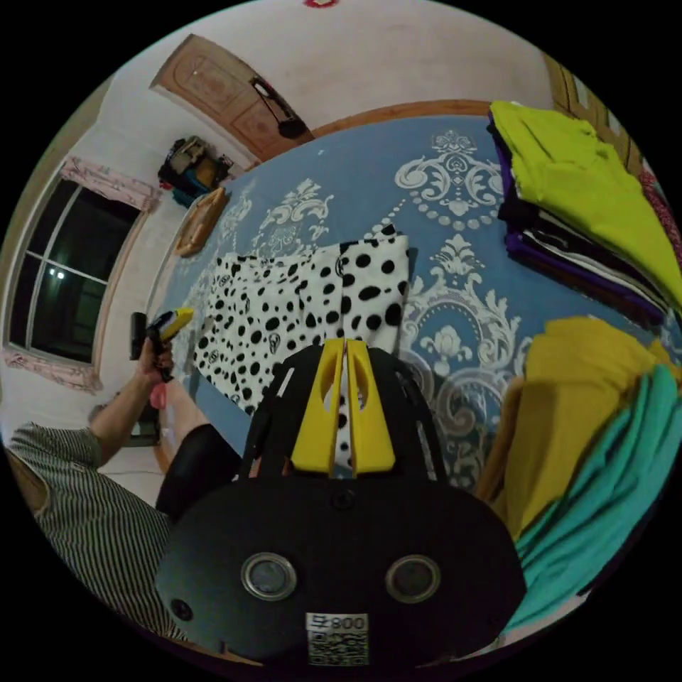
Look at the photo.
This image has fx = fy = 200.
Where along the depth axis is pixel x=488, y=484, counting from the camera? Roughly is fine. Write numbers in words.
sixteen centimetres

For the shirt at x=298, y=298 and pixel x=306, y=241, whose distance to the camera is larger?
pixel x=306, y=241

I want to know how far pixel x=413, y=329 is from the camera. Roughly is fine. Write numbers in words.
twenty-five centimetres

